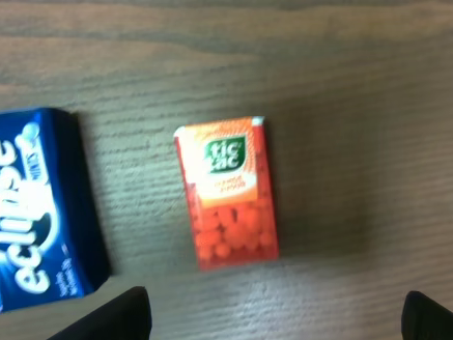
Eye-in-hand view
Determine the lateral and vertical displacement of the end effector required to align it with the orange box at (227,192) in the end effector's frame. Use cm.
Left: 2.0 cm, up: 1.0 cm.

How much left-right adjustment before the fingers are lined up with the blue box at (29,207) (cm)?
Left: 9.6 cm.

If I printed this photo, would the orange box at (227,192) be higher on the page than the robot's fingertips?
Yes.

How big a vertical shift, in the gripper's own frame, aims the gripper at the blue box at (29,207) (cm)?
Up: 1.0 cm.

